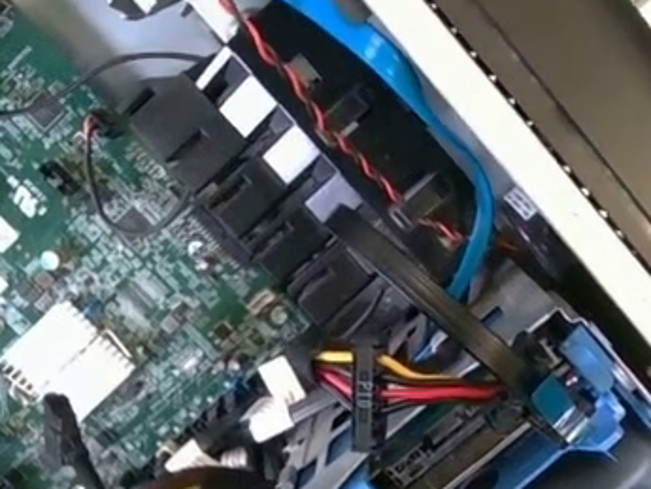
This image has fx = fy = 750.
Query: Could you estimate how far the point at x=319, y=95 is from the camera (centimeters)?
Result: About 24.3 centimeters.
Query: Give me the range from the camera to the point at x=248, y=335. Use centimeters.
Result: About 34.6 centimeters.
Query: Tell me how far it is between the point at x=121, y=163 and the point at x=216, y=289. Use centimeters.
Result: About 6.8 centimeters.
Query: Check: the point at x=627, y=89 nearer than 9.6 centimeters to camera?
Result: No.
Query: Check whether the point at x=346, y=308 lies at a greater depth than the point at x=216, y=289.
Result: No.
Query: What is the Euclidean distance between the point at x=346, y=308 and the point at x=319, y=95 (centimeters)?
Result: About 7.4 centimeters.
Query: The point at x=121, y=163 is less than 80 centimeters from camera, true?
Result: Yes.
